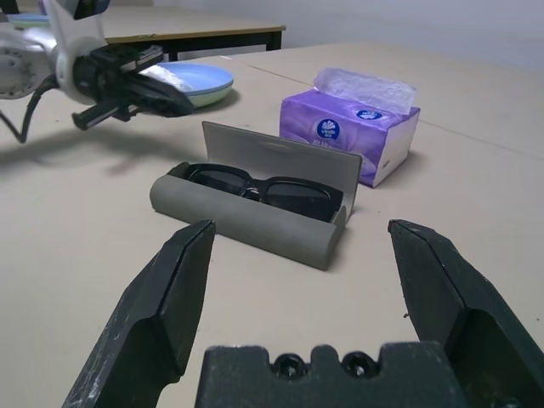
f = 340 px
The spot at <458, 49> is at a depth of 106.9 centimeters.
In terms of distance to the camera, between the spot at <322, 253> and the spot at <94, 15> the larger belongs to the spot at <94, 15>.
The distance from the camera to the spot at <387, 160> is 33.3 centimeters.
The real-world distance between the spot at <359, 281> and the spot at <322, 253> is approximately 3.1 centimeters.
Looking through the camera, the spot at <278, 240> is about 24.2 centimeters away.
